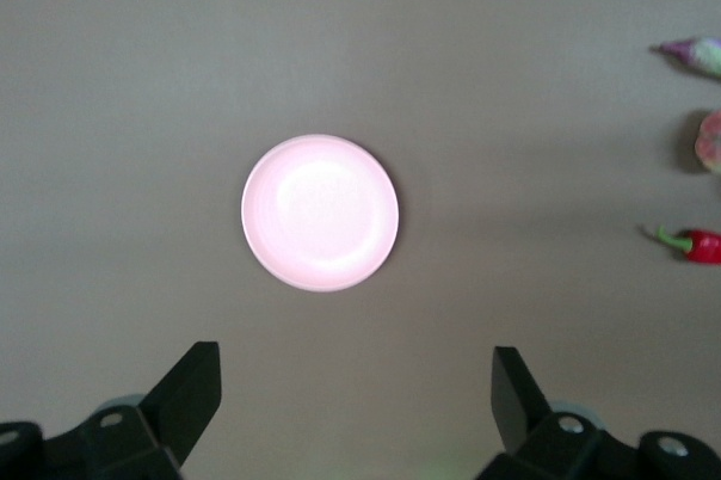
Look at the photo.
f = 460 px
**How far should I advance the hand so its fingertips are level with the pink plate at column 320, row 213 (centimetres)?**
Close to 43.7 cm.

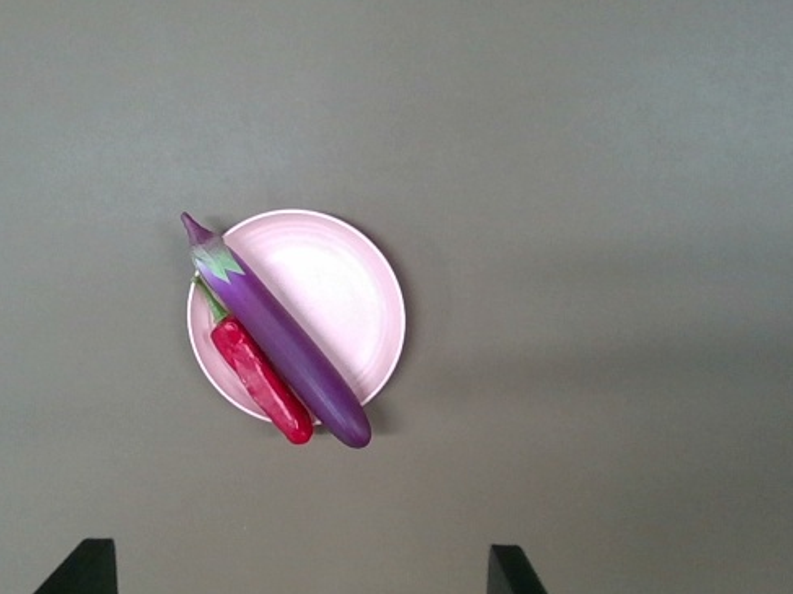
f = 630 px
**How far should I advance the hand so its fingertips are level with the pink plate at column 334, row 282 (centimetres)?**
Close to 42.4 cm.

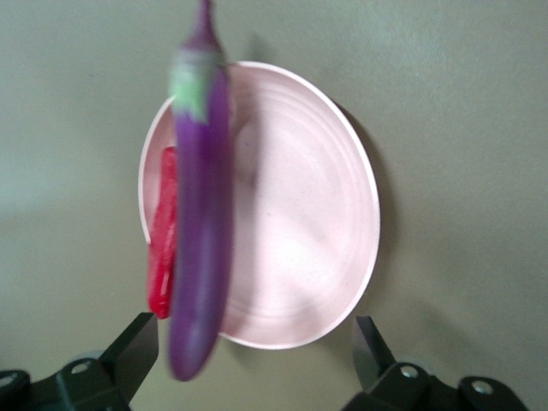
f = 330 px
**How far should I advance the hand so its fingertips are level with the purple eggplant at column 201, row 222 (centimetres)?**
Close to 4.6 cm.

